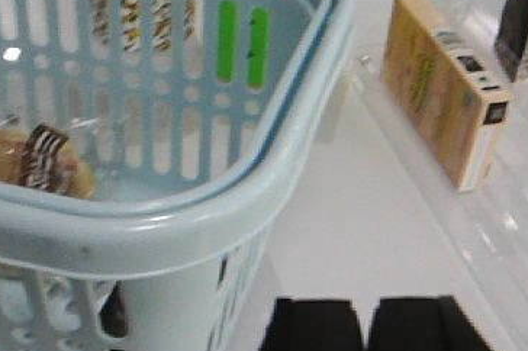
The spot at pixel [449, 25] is 8.5 centimetres above the tabletop.
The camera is 35.0 centimetres above the tabletop.
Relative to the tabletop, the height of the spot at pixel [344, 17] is 18.3 centimetres.
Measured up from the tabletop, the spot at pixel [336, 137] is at 0.0 centimetres.
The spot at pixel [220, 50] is 12.1 centimetres above the tabletop.
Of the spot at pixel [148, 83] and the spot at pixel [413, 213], the spot at pixel [148, 83] is higher.
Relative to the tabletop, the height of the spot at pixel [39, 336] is 9.4 centimetres.
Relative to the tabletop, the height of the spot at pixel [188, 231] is 18.4 centimetres.
